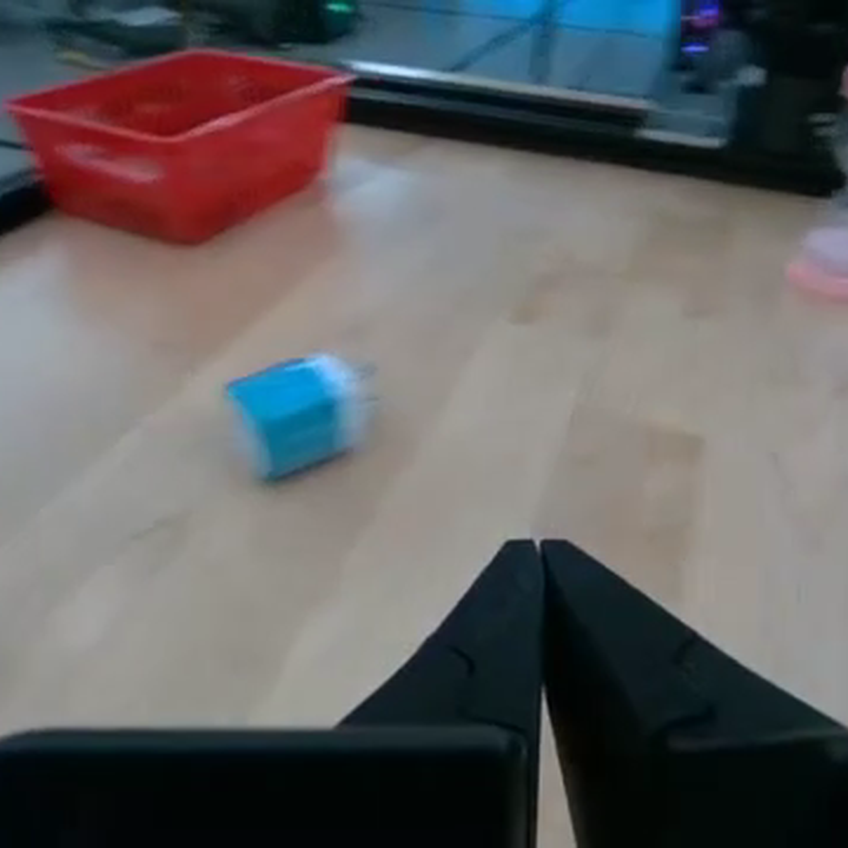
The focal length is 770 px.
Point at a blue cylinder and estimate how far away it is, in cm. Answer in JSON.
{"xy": [295, 415], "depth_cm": 23.2}
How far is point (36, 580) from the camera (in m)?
0.21
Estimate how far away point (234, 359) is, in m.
0.30
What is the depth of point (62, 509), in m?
0.23
